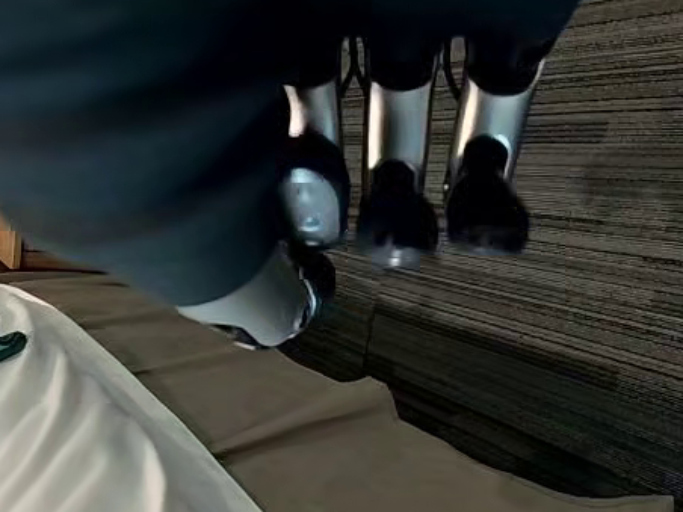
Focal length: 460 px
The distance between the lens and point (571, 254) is 65.5 centimeters.
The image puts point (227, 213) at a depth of 6.9 centimeters.
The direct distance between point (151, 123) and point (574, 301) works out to 69.6 centimeters.
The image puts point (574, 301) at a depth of 64.4 centimeters.
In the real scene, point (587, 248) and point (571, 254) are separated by 2.1 centimeters, point to point.
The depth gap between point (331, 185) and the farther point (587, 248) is 54.6 centimeters.
